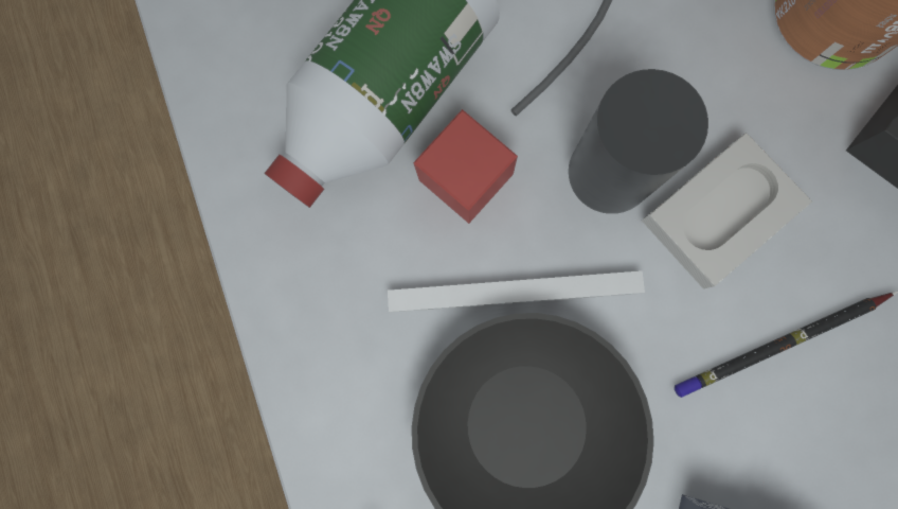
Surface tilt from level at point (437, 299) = 0°
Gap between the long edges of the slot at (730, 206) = 2.6 cm
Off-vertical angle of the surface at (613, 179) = 0°
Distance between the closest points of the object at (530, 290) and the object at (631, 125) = 3.5 cm
